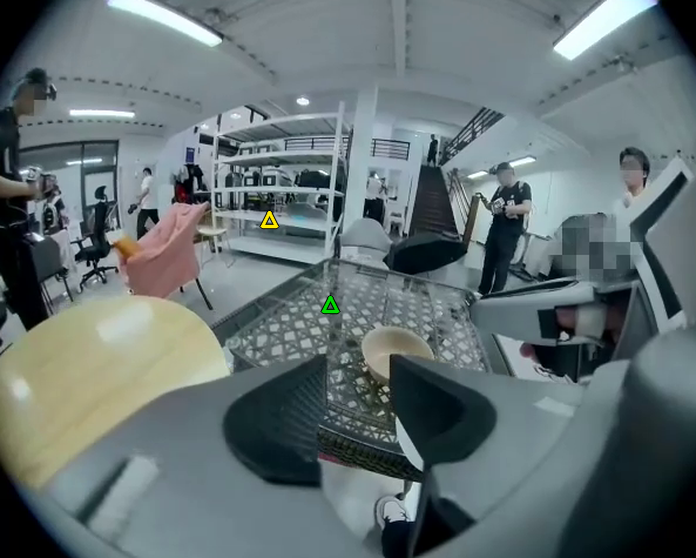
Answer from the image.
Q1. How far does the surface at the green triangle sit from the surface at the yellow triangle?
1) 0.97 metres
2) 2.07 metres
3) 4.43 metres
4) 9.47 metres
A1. 2

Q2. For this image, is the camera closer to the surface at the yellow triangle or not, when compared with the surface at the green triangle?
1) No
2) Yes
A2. 1

